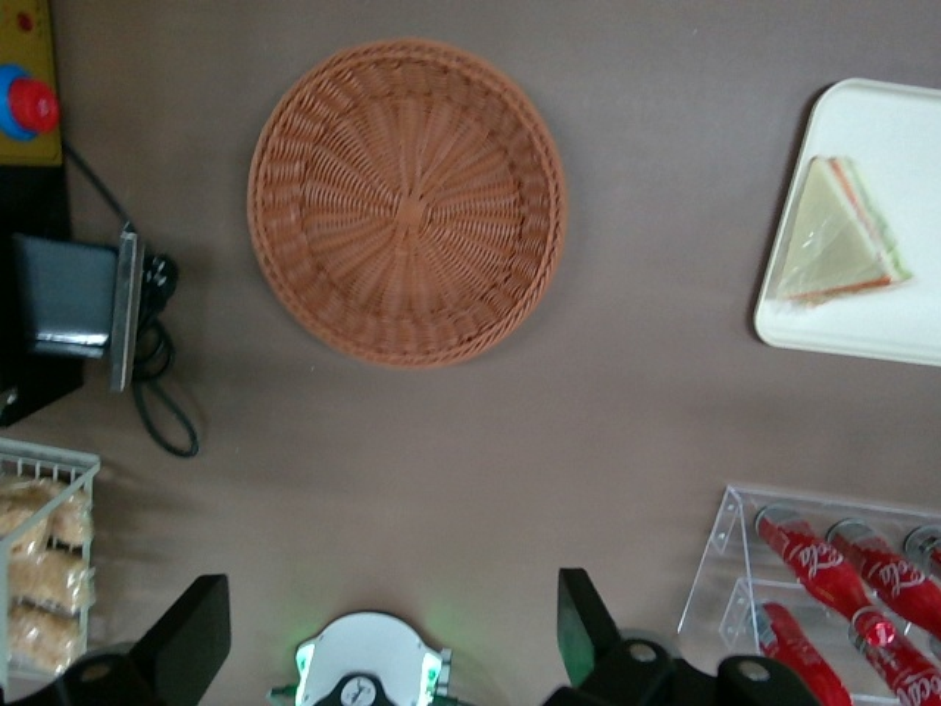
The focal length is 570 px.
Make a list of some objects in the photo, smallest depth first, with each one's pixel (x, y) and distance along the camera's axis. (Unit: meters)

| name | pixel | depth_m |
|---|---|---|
| red emergency stop button | [34, 106] | 0.489 |
| white tray | [893, 131] | 0.558 |
| round wicker basket | [408, 199] | 0.559 |
| red cola bottle | [824, 572] | 0.581 |
| red cola bottle | [781, 639] | 0.582 |
| red cola bottle | [902, 586] | 0.585 |
| wrapped sandwich | [840, 243] | 0.590 |
| plastic wrapped bread | [71, 524] | 0.623 |
| plastic wrapped bread | [52, 580] | 0.629 |
| white wire basket | [75, 469] | 0.643 |
| plastic wrapped bread | [49, 642] | 0.647 |
| clear plastic bin | [738, 571] | 0.719 |

